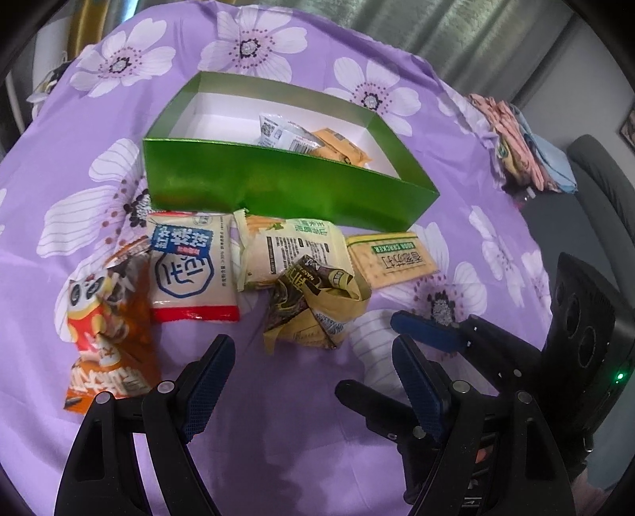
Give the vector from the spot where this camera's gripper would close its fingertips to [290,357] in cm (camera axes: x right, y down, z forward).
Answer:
(-1.5, 2.1, 2.0)

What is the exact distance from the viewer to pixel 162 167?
0.136 metres

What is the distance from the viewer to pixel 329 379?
0.150 meters

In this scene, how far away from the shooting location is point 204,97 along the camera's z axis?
0.240m

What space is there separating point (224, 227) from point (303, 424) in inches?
5.73

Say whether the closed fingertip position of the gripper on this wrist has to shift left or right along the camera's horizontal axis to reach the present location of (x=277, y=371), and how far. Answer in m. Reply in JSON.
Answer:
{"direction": "left", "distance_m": 0.023}

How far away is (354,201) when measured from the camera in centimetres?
20.8

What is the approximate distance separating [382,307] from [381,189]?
102 mm

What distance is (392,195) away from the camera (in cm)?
20.9

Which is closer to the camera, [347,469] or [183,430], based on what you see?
[183,430]

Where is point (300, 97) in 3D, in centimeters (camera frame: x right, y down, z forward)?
(-2.0, -23.8, 27.3)

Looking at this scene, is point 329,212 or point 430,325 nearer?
point 430,325

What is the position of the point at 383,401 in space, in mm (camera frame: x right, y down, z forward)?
(32, 60, 99)

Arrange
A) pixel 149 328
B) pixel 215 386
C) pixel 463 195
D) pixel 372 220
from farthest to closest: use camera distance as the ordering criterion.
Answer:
pixel 463 195, pixel 372 220, pixel 149 328, pixel 215 386

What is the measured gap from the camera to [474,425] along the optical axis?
50 mm

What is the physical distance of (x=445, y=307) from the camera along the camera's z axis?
0.231 meters

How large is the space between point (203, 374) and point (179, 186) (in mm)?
141

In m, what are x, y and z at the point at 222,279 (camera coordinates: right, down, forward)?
(-0.060, 0.005, 0.150)

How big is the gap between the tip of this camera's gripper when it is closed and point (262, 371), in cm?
4.2

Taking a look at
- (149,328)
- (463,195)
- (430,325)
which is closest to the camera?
(149,328)

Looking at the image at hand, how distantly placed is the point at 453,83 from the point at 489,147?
60.0 centimetres

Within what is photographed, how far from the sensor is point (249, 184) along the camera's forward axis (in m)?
0.171

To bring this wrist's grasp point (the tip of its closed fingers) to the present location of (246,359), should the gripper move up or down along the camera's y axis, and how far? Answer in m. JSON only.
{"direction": "down", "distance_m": 0.020}

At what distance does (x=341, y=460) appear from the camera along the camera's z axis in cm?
11.9

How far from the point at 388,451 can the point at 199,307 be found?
0.160 metres

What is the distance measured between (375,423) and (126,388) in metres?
0.111
